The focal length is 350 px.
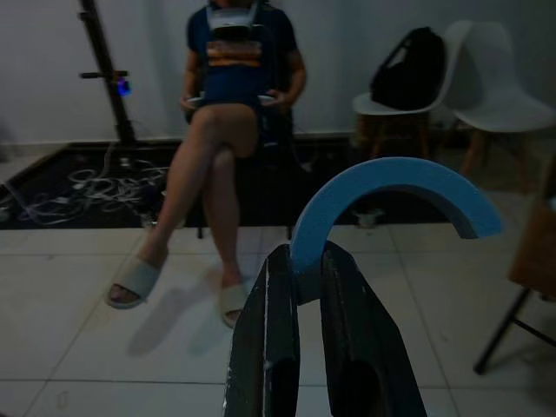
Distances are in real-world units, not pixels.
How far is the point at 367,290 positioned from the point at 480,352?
1086 mm

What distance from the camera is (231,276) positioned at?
1.17m

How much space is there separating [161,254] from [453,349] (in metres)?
0.86

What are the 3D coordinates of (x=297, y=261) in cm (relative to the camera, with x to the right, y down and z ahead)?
(0.5, 1.6, 9.5)

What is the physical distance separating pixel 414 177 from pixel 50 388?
122.3 cm

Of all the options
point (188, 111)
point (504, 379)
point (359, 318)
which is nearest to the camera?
point (359, 318)

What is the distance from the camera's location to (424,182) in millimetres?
96

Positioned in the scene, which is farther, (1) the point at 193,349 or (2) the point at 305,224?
(1) the point at 193,349

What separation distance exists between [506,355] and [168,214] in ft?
3.26

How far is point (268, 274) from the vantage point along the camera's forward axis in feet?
0.29

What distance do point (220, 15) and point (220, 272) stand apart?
910 millimetres

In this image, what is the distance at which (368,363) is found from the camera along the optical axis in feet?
0.21

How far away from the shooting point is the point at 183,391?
3.002 ft

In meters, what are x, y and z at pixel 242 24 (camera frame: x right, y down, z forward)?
(-0.120, -0.608, 1.209)

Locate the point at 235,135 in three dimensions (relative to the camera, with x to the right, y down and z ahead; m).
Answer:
(-0.127, -0.200, 1.068)

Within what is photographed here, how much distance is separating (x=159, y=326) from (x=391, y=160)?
116.7 cm

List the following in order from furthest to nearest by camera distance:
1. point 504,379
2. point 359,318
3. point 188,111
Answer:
point 188,111
point 504,379
point 359,318

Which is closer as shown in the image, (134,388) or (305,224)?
(305,224)

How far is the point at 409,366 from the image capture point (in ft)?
0.22

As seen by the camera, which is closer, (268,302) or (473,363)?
(268,302)

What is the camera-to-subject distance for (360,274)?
0.09 meters

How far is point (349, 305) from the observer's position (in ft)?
0.25

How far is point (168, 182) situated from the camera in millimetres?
1020
